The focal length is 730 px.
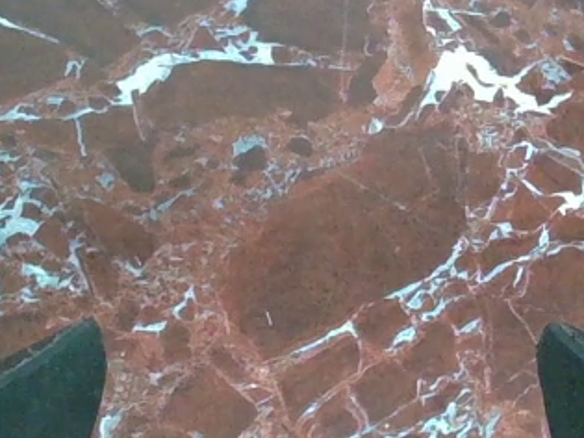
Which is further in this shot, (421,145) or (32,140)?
(421,145)

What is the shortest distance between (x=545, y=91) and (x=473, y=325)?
0.151 meters

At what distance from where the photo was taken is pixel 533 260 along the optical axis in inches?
14.83

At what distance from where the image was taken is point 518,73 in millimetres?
416

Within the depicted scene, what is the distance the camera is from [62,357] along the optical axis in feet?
0.412

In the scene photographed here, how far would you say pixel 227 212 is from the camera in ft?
1.157

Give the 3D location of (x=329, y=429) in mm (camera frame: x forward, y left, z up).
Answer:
(327, -17, -96)

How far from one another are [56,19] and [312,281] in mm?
183

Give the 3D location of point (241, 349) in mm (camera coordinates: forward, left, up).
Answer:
(332, 23, -60)

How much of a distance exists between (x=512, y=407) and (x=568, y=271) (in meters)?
0.081

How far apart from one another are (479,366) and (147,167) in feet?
0.616

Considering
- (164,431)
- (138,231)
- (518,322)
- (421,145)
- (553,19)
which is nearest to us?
(164,431)

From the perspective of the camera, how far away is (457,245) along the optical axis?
0.371 m

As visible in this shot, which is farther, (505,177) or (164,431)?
(505,177)

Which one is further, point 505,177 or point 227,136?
point 505,177

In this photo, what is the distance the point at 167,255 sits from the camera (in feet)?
1.115

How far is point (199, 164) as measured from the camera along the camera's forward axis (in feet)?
1.177

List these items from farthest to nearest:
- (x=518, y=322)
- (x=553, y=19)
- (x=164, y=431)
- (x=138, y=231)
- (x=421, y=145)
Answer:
(x=553, y=19) > (x=421, y=145) > (x=518, y=322) > (x=138, y=231) > (x=164, y=431)

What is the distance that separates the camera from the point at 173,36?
1.246ft

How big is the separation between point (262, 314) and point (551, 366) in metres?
0.210

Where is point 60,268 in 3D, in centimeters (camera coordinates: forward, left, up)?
(32.8, 10.3, -2.2)

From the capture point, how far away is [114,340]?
322 mm

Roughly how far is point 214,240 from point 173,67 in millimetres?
94
